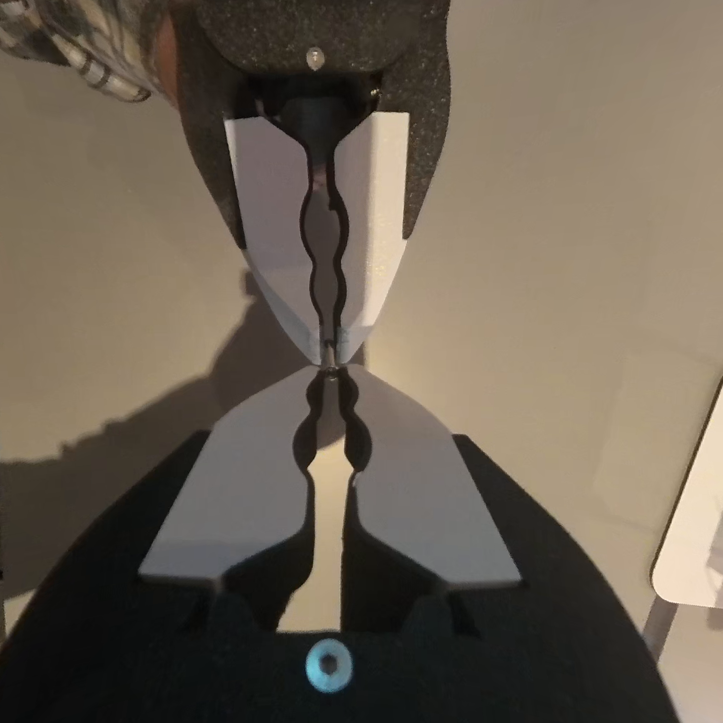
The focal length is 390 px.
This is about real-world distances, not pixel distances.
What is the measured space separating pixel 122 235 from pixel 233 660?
0.999 feet

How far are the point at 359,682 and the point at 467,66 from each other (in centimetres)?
34.7

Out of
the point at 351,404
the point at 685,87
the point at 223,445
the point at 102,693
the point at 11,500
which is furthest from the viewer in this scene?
the point at 685,87

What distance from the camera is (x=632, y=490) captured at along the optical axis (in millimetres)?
341

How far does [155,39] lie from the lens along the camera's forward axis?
18.4 cm

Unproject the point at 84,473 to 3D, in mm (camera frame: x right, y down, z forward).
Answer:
(-225, 93, 286)

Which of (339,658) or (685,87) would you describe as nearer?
(339,658)

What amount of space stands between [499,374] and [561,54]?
0.22m

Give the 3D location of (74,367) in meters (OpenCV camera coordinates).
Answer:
(-0.220, 0.007, 0.278)

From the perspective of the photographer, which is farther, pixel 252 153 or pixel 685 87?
pixel 685 87

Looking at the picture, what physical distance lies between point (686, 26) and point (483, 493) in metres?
0.39

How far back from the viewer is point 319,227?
0.29 m

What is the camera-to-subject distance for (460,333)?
310 mm

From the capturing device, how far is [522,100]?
0.974 feet

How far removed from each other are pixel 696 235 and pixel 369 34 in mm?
310

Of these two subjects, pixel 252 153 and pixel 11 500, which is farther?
pixel 11 500

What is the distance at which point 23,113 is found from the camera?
25.9 cm

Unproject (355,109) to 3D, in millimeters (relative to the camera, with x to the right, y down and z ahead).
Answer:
(-3, -88, 148)

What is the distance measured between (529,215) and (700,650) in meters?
0.44

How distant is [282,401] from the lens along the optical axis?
104mm

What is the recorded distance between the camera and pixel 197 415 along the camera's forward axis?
11.52 inches

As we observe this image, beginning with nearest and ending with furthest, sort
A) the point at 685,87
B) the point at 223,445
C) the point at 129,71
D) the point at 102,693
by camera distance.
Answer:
the point at 102,693 → the point at 223,445 → the point at 129,71 → the point at 685,87

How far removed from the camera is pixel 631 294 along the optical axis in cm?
32.1
